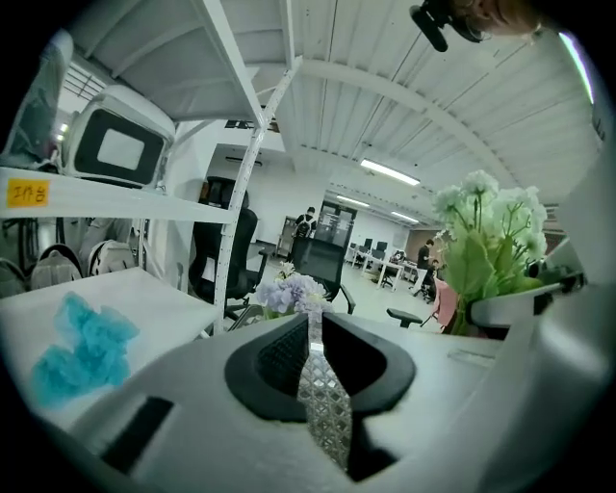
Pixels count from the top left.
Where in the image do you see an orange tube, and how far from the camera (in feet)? not in view
